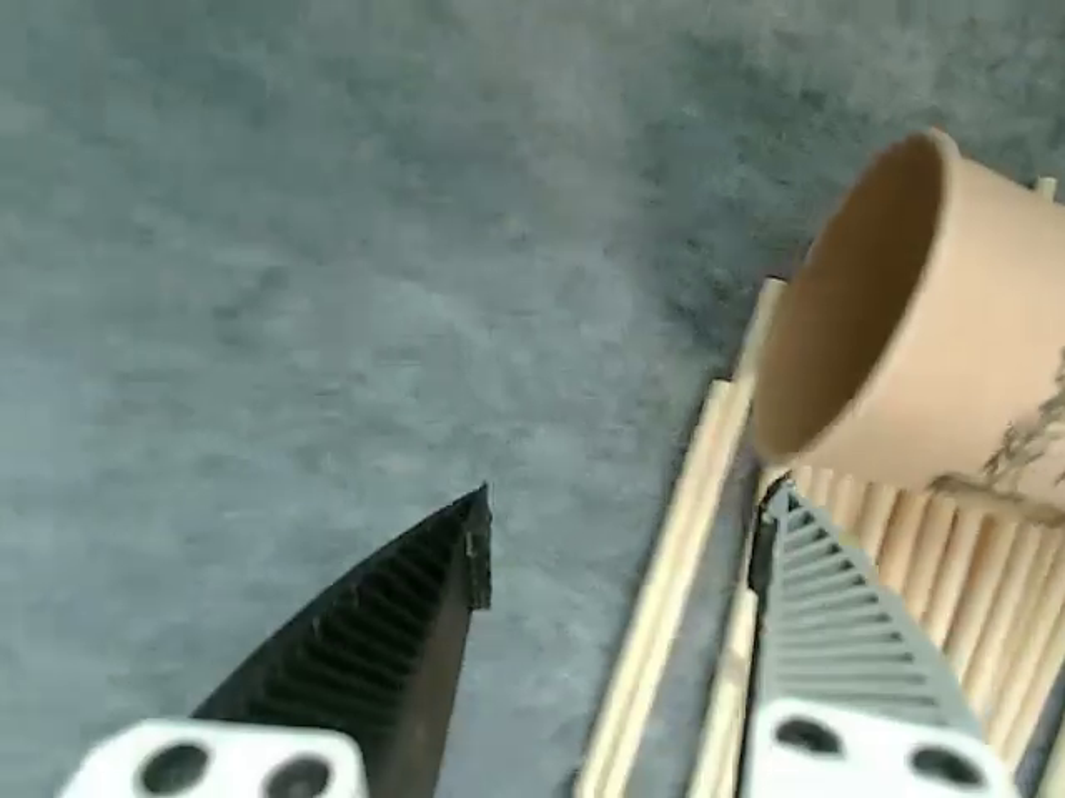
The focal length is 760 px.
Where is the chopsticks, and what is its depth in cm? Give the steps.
Pixel: (666, 582)
Edges: (659, 532), (705, 548)
Span in the image = √((705 - 659)² + (548 - 532)²) = 49 px
Actual span ≈ 1.2 cm
Depth = focal length · actual span / span in the image = 760 · 1.2 / 49 = 18.6 cm
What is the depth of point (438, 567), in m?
0.113
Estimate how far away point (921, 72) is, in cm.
18.2
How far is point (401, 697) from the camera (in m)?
0.088
